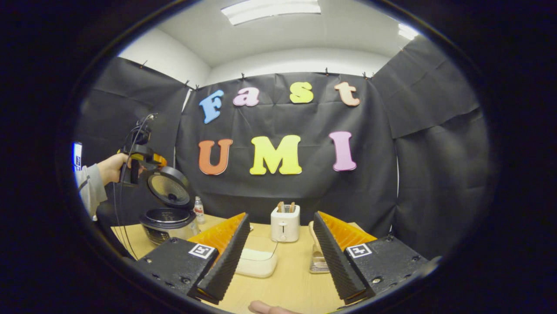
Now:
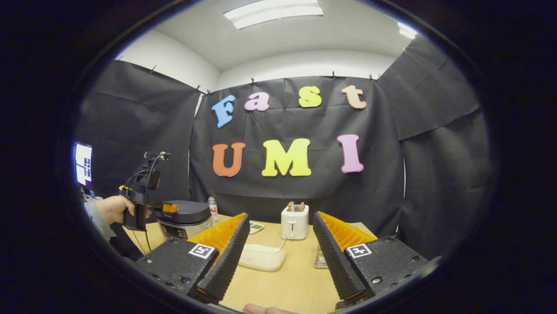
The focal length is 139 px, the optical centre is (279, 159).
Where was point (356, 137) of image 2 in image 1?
[348, 134]
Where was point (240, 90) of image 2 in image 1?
[230, 85]
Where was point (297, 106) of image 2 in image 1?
[288, 101]
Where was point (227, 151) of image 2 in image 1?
[214, 148]
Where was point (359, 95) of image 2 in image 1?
[352, 92]
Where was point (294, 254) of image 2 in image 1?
[287, 258]
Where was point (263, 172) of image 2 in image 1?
[252, 171]
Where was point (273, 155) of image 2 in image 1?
[262, 152]
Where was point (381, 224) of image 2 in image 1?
[375, 224]
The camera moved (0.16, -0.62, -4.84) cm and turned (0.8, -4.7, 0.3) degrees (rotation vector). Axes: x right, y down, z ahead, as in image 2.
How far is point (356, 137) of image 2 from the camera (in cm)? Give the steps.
Same point in image 1: (348, 134)
Lens distortion: too large to triangulate
Depth by eye ≈ 90.8 cm
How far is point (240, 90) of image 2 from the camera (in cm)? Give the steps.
Same point in image 1: (230, 85)
Lens distortion: too large to triangulate
Depth by eye ≈ 122.5 cm
